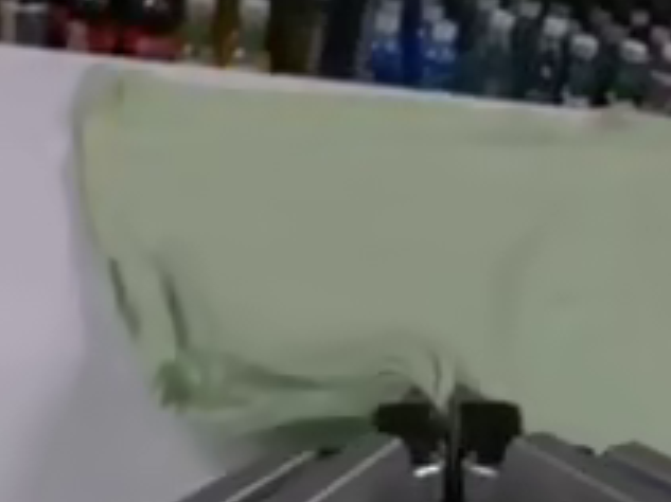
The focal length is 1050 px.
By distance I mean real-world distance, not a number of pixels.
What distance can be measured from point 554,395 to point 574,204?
0.183 meters

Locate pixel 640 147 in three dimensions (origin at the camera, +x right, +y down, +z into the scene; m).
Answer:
(0.199, -0.067, 0.670)

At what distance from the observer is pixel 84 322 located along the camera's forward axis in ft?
1.400

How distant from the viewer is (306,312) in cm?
45.8

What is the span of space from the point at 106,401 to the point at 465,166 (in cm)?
28.6

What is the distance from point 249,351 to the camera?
0.421 meters

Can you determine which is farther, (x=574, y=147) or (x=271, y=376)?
(x=574, y=147)

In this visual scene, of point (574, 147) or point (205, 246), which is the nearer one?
point (205, 246)

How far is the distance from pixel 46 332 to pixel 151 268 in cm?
5.9

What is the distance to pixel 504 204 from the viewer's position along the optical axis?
57.8cm

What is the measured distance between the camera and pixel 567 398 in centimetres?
43.5

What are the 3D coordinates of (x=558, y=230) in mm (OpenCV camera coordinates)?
(121, -12, 565)

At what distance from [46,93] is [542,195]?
282mm

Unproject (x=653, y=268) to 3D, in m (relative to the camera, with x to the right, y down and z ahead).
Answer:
(0.169, 0.009, 0.553)

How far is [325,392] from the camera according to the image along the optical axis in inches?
15.80

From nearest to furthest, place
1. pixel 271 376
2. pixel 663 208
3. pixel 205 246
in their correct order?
pixel 271 376, pixel 205 246, pixel 663 208

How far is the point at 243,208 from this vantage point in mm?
521

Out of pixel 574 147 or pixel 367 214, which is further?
pixel 574 147

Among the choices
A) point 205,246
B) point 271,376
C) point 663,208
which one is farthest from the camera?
point 663,208

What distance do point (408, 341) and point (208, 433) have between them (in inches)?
4.06

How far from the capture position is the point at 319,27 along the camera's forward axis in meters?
1.294

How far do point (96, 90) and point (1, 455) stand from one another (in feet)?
0.889

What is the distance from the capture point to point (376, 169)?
22.99 inches
